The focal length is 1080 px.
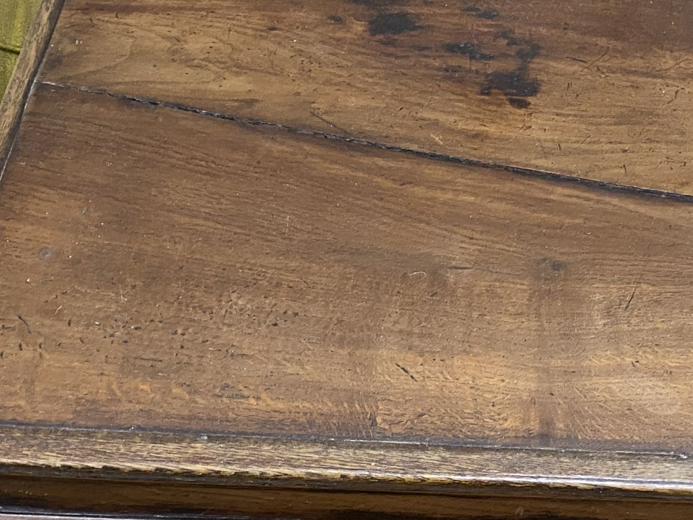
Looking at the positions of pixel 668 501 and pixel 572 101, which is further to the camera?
pixel 572 101

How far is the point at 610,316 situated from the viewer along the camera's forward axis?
28.7 inches

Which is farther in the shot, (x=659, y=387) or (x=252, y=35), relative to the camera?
(x=252, y=35)

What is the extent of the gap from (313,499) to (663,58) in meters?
0.50

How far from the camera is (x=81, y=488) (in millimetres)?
725

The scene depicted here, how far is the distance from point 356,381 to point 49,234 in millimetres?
255

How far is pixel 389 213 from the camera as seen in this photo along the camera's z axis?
81 cm

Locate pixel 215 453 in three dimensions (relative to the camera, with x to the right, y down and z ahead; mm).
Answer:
(-80, 119, 656)

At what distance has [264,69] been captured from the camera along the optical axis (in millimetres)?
935

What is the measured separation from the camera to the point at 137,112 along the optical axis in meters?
0.89

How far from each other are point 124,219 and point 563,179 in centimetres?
33

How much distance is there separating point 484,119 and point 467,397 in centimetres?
29

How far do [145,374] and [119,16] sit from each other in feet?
1.34

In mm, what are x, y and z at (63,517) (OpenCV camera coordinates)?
(-197, 179, 745)

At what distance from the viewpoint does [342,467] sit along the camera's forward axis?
65 centimetres

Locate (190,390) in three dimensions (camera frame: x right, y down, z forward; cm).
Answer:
(-10, 8, 69)

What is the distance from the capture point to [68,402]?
682 mm

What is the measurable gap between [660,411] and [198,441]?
11.4 inches

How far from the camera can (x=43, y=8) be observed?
39.3 inches

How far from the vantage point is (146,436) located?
0.66m

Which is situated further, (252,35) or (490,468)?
(252,35)
